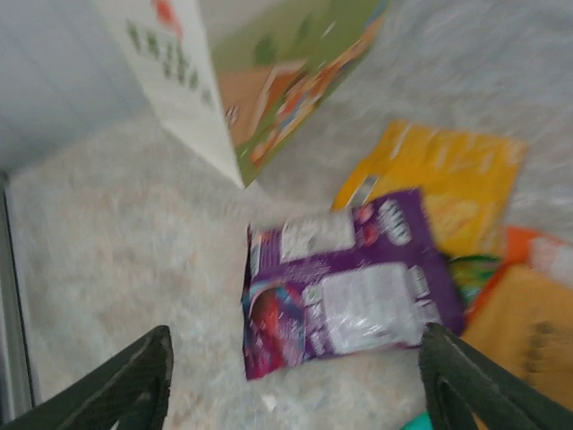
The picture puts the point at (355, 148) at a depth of 0.379 meters.
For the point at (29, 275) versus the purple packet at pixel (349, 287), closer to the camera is the purple packet at pixel (349, 287).
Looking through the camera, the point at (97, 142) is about 0.468 meters away.
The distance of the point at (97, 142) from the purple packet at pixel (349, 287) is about 0.401 meters.
